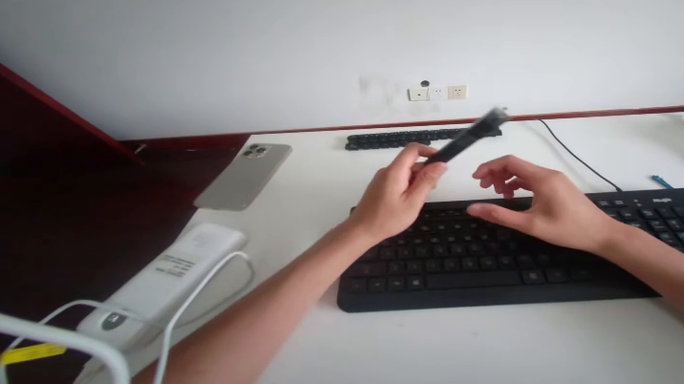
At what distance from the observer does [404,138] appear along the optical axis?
0.483 metres

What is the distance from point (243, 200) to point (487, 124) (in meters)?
0.371

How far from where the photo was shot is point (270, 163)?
52.4 cm

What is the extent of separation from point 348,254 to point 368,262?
45 millimetres

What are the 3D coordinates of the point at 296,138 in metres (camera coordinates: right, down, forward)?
(-0.077, -0.128, 0.556)

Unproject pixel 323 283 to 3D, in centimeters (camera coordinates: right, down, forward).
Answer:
(-1.2, 11.0, 31.4)

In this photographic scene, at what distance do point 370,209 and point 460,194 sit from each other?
11.6 centimetres

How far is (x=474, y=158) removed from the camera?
404mm

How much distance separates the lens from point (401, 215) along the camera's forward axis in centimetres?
29.6

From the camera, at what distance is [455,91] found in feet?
3.858

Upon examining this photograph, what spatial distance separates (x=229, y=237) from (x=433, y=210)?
0.243 metres

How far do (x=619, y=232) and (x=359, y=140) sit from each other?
0.393 meters

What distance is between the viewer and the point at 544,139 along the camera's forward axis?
0.398 m

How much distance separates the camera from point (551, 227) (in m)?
0.236

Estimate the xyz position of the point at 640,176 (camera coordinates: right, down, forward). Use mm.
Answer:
(400, -19, 314)

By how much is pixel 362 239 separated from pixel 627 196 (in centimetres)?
32.2

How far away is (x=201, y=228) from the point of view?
1.410 ft

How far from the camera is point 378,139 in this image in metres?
0.495
